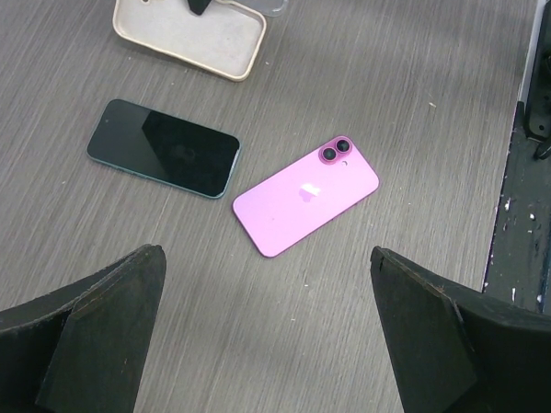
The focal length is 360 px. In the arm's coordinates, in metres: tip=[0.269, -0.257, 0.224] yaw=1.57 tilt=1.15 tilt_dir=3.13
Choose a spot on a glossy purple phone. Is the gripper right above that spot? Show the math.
Glossy purple phone: pixel (315, 189)
Spot straight below the gripper: (262, 287)
Offset right in the picture ≈ 0.054 m
Offset up in the picture ≈ 0.098 m
Picture right, in the arm's axes = (cos(yaw), sin(yaw)) = (cos(1.57), sin(1.57)) = (0.001, 1.000)
Picture up, in the arm's axes = (-sin(yaw), cos(yaw)) = (-1.000, 0.001)
Move = offset right · picture right + offset up · picture up = 0.054 · (0.001, 1.000) + 0.098 · (-1.000, 0.001) = (-0.098, 0.054) m
Goal = tip + move = (0.269, -0.257) + (-0.098, 0.054) = (0.171, -0.203) m
Length of the move = √((-0.098)² + 0.054²) = 0.112 m
Lined up (within 0.02 m)? 0.112 ≥ 0.02, so no
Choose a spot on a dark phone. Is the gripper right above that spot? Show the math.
Dark phone: pixel (153, 144)
Spot straight below the gripper: (262, 287)
Offset right in the picture ≈ -0.112 m
Offset up in the picture ≈ 0.141 m
Picture right, in the arm's axes = (cos(yaw), sin(yaw)) = (cos(1.57), sin(1.57)) = (0.001, 1.000)
Picture up, in the arm's axes = (-sin(yaw), cos(yaw)) = (-1.000, 0.001)
Move = offset right · picture right + offset up · picture up = -0.112 · (0.001, 1.000) + 0.141 · (-1.000, 0.001) = (-0.141, -0.112) m
Goal = tip + move = (0.269, -0.257) + (-0.141, -0.112) = (0.128, -0.369) m
Length of the move = √((-0.141)² + (-0.112)²) = 0.180 m
Lined up (within 0.02 m)? 0.180 ≥ 0.02, so no
